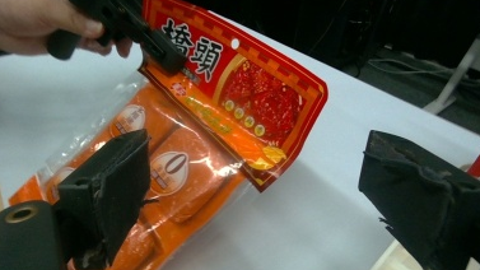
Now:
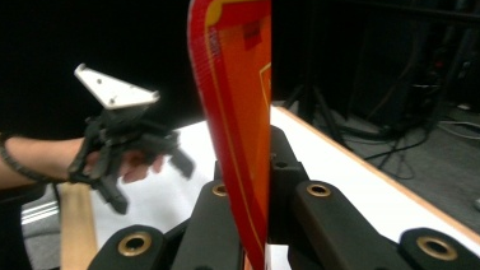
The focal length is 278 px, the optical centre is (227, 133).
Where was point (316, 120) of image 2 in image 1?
hidden
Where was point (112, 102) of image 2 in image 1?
out of view
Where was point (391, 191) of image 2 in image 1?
[351, 80]
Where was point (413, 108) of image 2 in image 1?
[348, 45]
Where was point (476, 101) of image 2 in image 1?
[399, 40]
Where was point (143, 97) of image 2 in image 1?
out of view
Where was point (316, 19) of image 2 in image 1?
out of view
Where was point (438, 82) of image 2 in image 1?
[371, 18]
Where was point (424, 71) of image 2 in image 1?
[359, 8]
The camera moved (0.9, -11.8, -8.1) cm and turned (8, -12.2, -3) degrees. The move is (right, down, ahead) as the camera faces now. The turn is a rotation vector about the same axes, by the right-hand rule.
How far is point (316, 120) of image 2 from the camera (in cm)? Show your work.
In image 1: hidden, so can't triangulate
Depth by eye: about 184.4 cm
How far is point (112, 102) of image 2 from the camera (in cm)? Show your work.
In image 1: out of view, so can't triangulate
Depth by eye: about 30.7 cm
